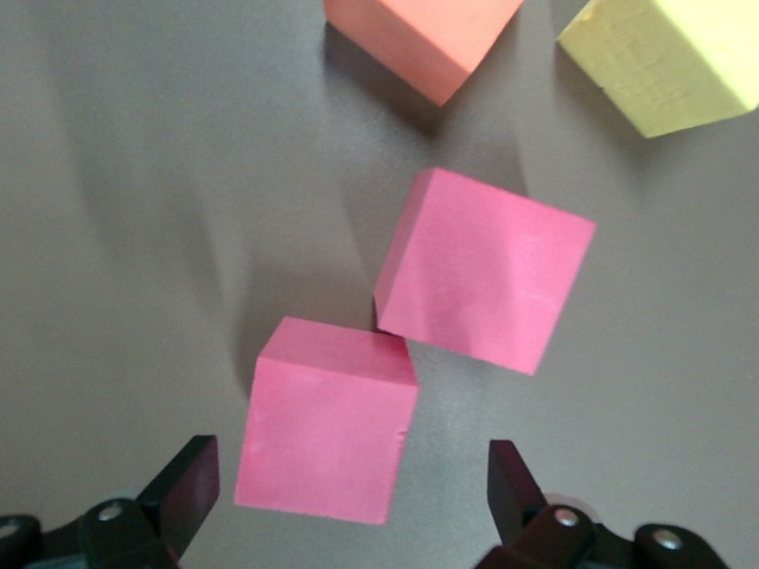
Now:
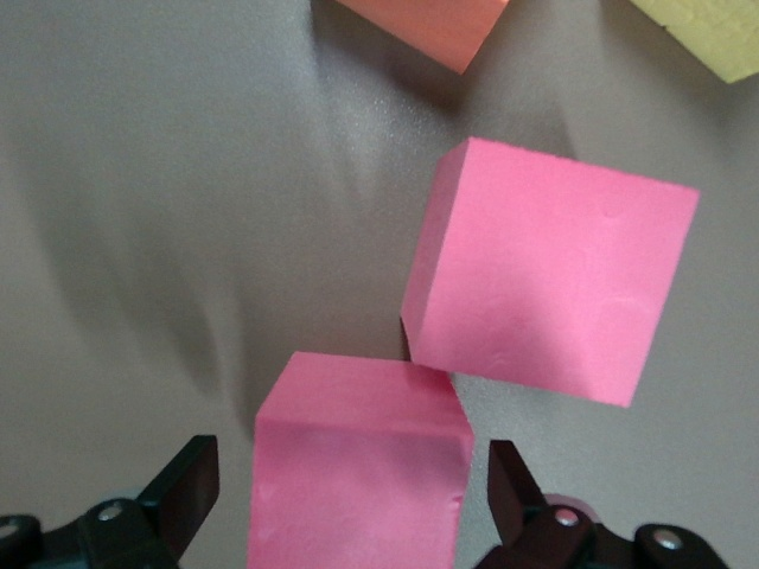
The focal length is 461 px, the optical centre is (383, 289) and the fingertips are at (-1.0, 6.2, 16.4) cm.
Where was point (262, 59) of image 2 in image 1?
[281, 76]
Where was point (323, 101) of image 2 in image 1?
[327, 116]
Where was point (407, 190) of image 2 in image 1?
[388, 195]
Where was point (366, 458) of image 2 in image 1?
[337, 398]
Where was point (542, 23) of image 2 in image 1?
[508, 73]
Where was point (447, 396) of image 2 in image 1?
[402, 358]
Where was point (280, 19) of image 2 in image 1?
[299, 45]
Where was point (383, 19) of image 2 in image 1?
[383, 57]
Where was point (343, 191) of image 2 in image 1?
[336, 190]
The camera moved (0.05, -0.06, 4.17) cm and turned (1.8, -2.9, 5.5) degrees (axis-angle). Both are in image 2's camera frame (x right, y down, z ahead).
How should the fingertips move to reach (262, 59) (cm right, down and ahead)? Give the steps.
In image 1: (281, 76)
Lens distortion: small
Corrected for the turn = (281, 76) rotated by (-1.8, 2.9, -5.5) degrees = (288, 105)
Shift in y = 105 − 59 = 46 px
Pixels from centre = 105 − 289 = -184 px
Depth = (focal length × move down − pixels from centre × move ahead) ÷ shift = (461 × (-0.06) − (-184) × 4.17) ÷ 46 = (-27.66 − (-767.28)) ÷ 46 = 739.62 ÷ 46 = 16.1 cm
Right of the camera = (x − centre x) × depth ÷ focal length = (262 − 383) × 16.1 ÷ 461 = -4.2 cm
Down from the camera = (y − centre y) × depth ÷ focal length = (59 − 289) × 16.1 ÷ 461 = -8.0 cm
Offset = (right, down, depth) − fingertips = (-4.2, -8.0, 16.1) − (-1.0, 6.2, 16.4) = (-3.2, -14.2, -0.3) cm
If I closed now, would that point be between the fingertips? no
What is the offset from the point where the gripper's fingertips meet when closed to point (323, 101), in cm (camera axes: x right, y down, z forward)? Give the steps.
In image 1: (327, 116)
Lens distortion: small
Corrected for the turn = (327, 116) rotated by (-1.8, 2.9, -5.5) degrees = (336, 138)
Shift in y = 138 − 101 = 37 px
Pixels from centre = 138 − 289 = -151 px
Depth = (focal length × move down − pixels from centre × move ahead) ÷ shift = (461 × (-0.06) − (-151) × 4.17) ÷ 37 = (-27.66 − (-629.67)) ÷ 37 = 602.01 ÷ 37 = 16.3 cm
Right of the camera = (x − centre x) × depth ÷ focal length = (323 − 383) × 16.3 ÷ 461 = -2.1 cm
Down from the camera = (y − centre y) × depth ÷ focal length = (101 − 289) × 16.3 ÷ 461 = -6.6 cm
Offset = (right, down, depth) − fingertips = (-2.1, -6.6, 16.3) − (-1.0, 6.2, 16.4) = (-1.1, -12.8, -0.1) cm
If I closed now, would that point be between the fingertips? no
